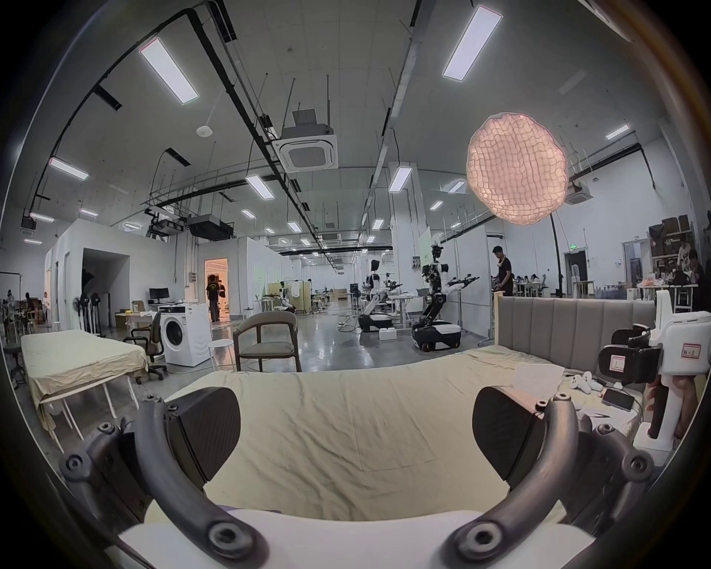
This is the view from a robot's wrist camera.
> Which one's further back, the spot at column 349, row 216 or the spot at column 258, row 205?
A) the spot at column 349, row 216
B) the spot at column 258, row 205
A)
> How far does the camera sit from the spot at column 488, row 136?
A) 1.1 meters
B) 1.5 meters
A)
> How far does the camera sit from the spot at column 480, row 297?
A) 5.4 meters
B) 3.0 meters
B)
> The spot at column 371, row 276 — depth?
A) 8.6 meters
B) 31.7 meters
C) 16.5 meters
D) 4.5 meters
D)
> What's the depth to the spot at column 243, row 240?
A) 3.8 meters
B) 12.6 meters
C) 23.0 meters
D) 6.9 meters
D)
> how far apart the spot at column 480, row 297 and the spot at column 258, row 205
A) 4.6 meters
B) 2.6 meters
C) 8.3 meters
C)
